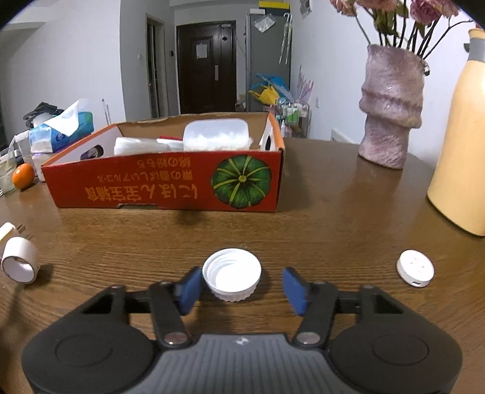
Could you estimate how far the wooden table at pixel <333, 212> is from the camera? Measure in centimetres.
24.7 centimetres
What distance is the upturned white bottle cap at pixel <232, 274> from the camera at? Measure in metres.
0.158 metres
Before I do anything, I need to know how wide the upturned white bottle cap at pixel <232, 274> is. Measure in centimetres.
4.2 centimetres
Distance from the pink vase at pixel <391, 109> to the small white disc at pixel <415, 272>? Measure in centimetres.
30.5 centimetres
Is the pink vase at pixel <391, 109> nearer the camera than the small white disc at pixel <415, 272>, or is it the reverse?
the small white disc
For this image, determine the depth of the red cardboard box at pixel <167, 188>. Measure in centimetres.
23.0 centimetres
